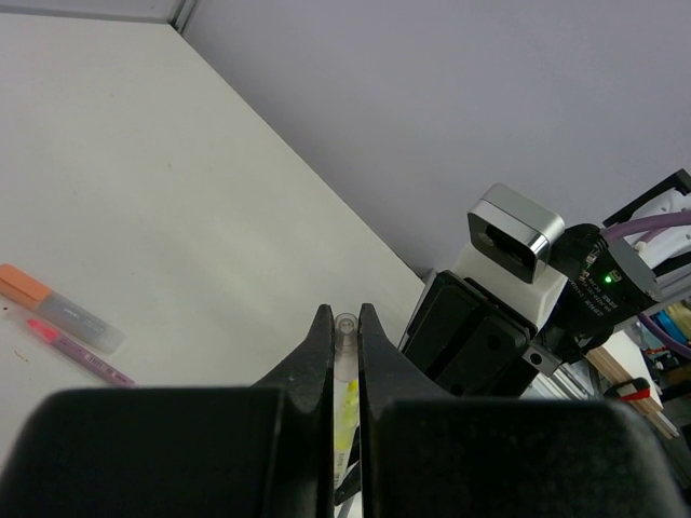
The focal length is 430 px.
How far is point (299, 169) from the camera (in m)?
0.79
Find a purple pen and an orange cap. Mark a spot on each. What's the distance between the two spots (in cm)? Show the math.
Purple pen: at (44, 331), depth ≈ 35.2 cm
Orange cap: at (19, 288), depth ≈ 35.1 cm
Difference in the image plane ≈ 4.2 cm
Depth difference = 35.2 - 35.1 = 0.1 cm
Straight-line distance = sqrt(difference in the image plane^2 + depth difference^2) = sqrt(4.2^2 + 0.1^2) = 4.2 cm
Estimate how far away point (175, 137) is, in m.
0.62
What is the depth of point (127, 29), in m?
0.70
